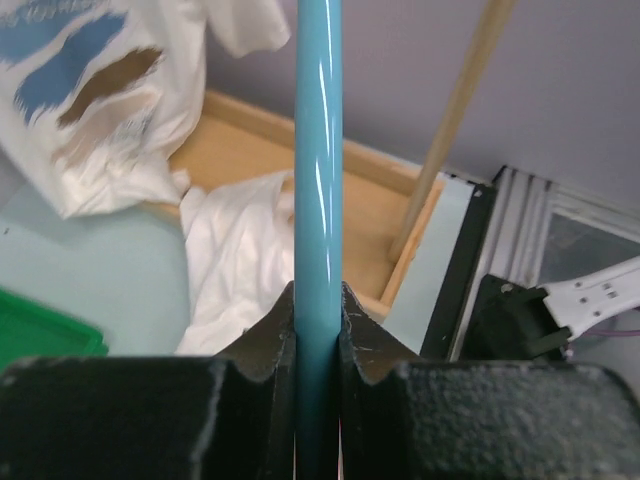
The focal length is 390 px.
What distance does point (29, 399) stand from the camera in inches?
1.27

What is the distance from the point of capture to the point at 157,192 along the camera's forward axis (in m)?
0.566

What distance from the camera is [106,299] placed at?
1.868 feet

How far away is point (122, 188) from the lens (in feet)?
1.842

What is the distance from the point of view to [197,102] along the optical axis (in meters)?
0.603

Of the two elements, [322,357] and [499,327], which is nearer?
[322,357]

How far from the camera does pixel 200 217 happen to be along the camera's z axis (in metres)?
0.539

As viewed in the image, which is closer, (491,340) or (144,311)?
(491,340)

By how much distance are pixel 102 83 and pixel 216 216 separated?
231 millimetres

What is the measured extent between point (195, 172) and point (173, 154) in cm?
5.8

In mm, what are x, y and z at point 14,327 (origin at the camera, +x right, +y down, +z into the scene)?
(-437, 120, 547)

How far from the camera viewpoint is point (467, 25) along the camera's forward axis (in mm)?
503

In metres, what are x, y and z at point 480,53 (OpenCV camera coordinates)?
(0.114, -0.137, 0.280)

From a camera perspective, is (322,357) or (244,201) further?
(244,201)

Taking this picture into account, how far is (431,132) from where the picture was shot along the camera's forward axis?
676mm

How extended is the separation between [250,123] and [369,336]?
0.650 meters

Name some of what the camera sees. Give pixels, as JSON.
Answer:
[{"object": "teal hanger", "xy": [318, 150]}]

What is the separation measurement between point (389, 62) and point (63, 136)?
477mm
